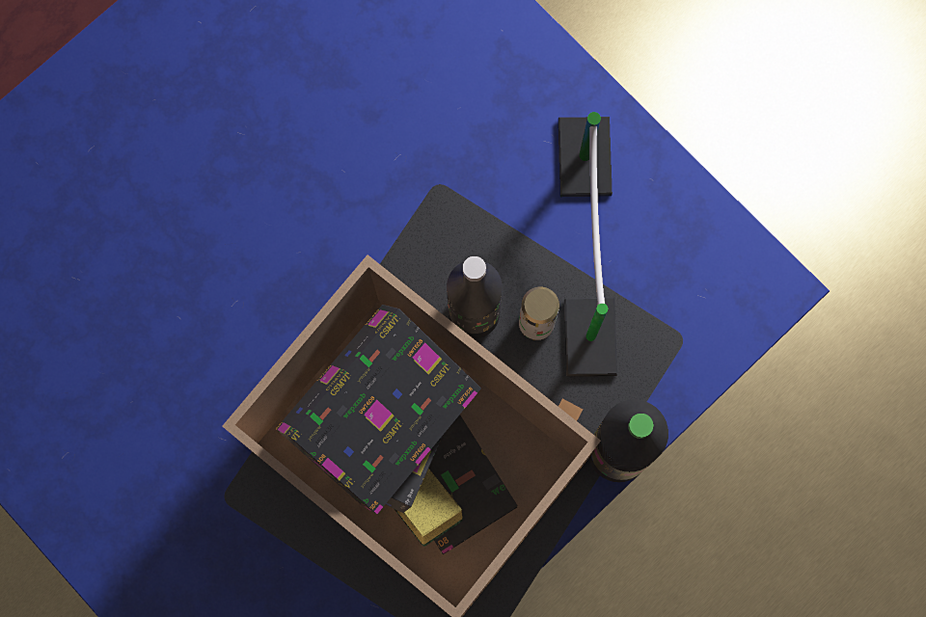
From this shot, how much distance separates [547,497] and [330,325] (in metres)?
0.385

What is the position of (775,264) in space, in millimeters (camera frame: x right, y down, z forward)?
(466, -66, 2294)

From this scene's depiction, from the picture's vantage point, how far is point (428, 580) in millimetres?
2200

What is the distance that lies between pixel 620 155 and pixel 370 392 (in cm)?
60.1

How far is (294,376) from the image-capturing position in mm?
2143

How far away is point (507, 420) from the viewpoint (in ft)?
7.368

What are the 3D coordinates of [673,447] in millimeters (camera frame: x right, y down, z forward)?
(418, 276, 3045)

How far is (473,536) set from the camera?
221.3 cm

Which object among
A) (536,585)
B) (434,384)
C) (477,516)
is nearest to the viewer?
(434,384)

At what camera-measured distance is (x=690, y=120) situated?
3181 millimetres

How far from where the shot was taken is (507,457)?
88.00 inches

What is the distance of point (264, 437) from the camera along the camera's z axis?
2.243m

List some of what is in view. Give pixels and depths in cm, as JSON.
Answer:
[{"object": "box", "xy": [379, 408], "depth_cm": 199.5}, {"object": "can", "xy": [538, 312], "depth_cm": 214.4}]

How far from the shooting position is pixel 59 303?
228.9cm

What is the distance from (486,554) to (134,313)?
2.072 ft

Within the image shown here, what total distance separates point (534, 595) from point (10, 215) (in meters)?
1.271

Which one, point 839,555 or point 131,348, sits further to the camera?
point 839,555

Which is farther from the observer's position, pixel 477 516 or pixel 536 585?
pixel 536 585
